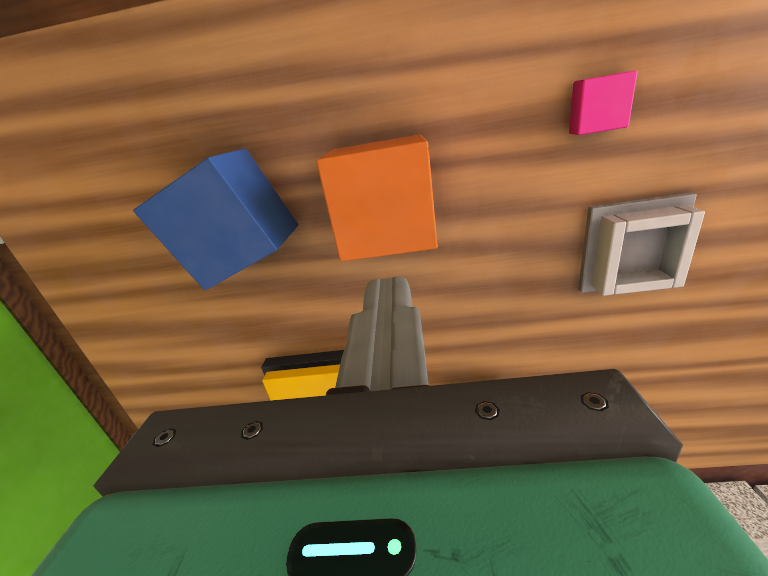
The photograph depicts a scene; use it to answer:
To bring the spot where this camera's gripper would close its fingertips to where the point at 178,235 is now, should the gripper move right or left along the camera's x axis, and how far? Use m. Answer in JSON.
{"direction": "left", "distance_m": 0.205}

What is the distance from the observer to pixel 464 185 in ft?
1.247

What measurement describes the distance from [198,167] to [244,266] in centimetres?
9.9

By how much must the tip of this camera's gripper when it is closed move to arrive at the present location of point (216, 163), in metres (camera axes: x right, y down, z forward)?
(-0.153, -0.116, 0.137)

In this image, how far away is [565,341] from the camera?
18.70 inches

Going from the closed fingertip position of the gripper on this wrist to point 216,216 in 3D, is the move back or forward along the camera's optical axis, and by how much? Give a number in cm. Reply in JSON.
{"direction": "forward", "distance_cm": 15.5}

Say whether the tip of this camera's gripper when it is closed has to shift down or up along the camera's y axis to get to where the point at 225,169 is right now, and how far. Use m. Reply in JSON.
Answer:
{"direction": "up", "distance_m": 0.114}

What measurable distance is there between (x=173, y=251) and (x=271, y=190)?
12.0cm

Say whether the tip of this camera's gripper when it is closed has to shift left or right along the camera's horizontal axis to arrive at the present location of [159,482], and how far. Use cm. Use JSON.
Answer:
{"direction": "left", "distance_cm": 4.7}

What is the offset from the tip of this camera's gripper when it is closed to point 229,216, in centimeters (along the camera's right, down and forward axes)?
(-15.0, -7.2, 15.5)

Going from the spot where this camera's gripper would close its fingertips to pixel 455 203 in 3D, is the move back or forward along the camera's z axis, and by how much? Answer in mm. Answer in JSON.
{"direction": "forward", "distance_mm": 225}

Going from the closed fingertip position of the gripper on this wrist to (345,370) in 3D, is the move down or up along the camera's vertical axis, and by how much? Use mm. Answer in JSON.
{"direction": "down", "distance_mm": 22}

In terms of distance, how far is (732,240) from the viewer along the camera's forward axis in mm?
399

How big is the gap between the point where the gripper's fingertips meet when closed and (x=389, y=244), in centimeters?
16.0

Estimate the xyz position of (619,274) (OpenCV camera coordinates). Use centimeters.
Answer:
(28.8, -1.6, 41.0)

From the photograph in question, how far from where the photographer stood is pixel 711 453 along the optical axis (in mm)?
572

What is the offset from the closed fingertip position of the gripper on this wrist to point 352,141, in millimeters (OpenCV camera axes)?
(-37, -162, 198)

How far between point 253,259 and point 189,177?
0.091 meters

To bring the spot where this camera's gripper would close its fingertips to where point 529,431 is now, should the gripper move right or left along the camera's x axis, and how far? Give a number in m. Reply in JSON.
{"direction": "right", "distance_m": 0.024}

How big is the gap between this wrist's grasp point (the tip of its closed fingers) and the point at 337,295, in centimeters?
29.5
